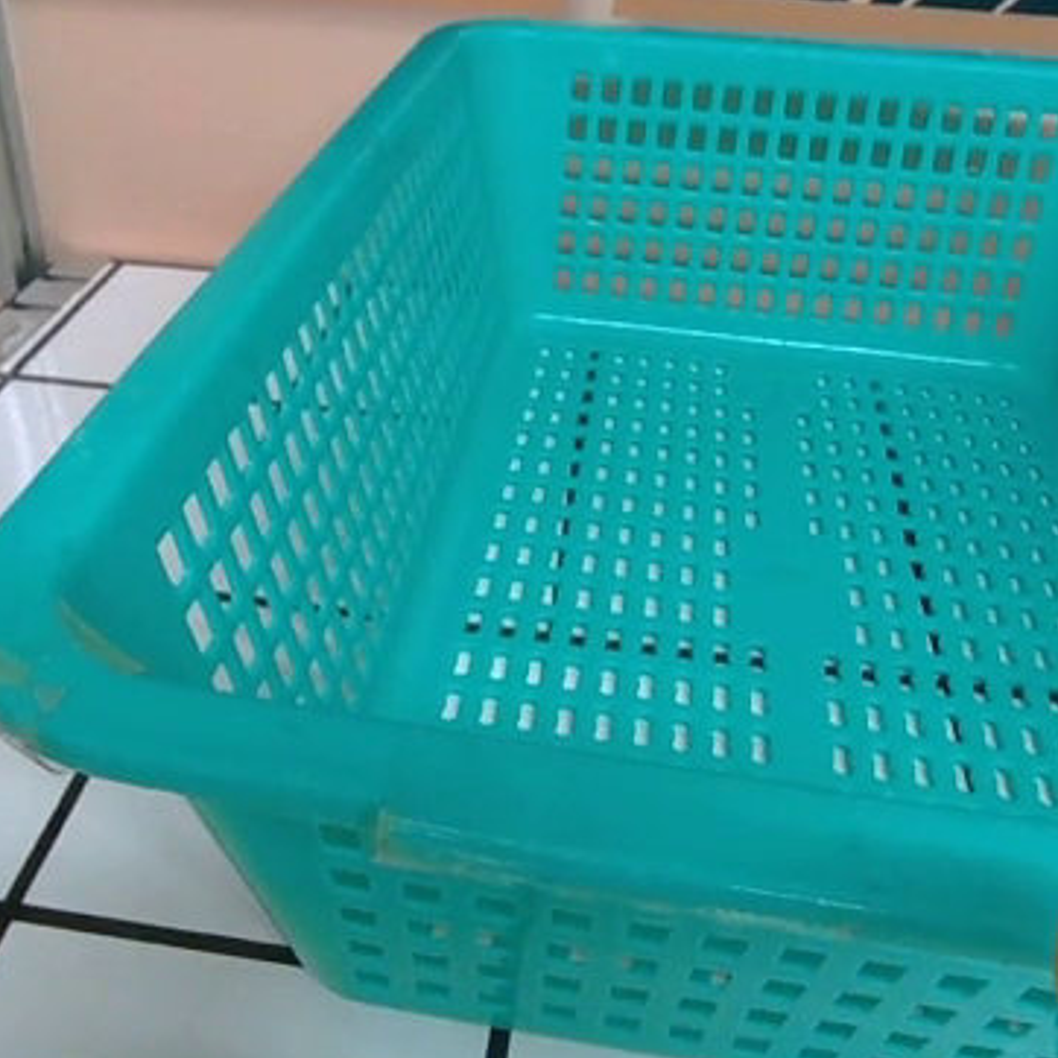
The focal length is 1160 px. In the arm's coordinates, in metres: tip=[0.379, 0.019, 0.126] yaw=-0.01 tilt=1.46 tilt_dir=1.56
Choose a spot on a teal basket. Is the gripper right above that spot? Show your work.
Teal basket: pixel (732, 510)
Going straight down, the gripper lands: below the picture
Gap right in the picture ≈ 0.077 m
Gap up in the picture ≈ 0.225 m
Picture right, in the arm's axes = (cos(yaw), sin(yaw)) = (cos(-0.01), sin(-0.01)) = (1.000, -0.010)
Picture up, in the arm's axes = (-sin(yaw), cos(yaw)) = (0.010, 1.000)
Move = gap right × picture right + gap up × picture up = 0.077 × (1.000, -0.010) + 0.225 × (0.010, 1.000) = (0.079, 0.224) m
New position = tip + move = (0.379, 0.019) + (0.079, 0.224) = (0.458, 0.243) m
Length of the move = √(0.079² + 0.224²) = 0.238 m
Lined up (within 0.02 m)? 0.238 ≥ 0.02, so no
